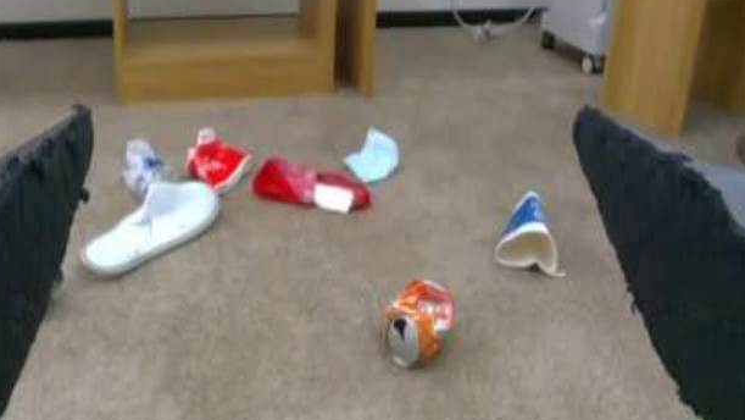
What's the grasp width for the can at (420, 319)? Answer: Around 8.2 cm
the depth at the can at (420, 319)? Answer: Around 75.8 cm
